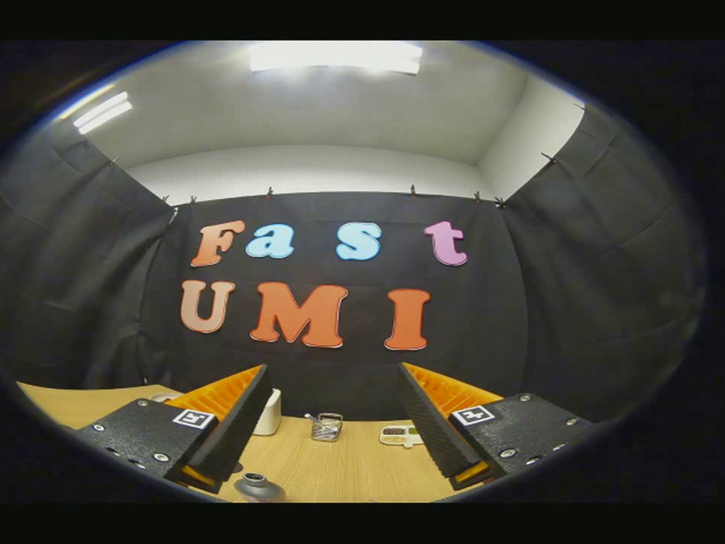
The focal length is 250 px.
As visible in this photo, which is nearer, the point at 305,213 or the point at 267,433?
the point at 267,433

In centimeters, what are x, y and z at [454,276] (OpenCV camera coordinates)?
(40.5, 1.7, 103.7)

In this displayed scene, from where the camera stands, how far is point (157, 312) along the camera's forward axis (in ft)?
2.971

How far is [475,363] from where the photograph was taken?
909mm

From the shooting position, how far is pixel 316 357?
0.905m

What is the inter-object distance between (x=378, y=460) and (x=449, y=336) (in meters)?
0.620

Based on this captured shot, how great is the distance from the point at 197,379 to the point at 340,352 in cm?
69.7

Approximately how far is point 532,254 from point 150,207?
202.5 centimetres

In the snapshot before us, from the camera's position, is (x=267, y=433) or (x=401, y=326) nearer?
(x=267, y=433)

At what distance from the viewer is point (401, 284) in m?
1.018

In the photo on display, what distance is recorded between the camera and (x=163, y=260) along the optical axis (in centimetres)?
100.1

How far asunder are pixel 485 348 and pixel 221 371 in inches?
45.51

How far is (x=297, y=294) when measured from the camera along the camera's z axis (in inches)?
39.06

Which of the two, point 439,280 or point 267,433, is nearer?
point 267,433

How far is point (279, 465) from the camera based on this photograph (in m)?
0.406

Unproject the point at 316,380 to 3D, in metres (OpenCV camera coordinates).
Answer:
(-0.168, 0.488, 0.873)

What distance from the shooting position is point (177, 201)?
1.365 meters
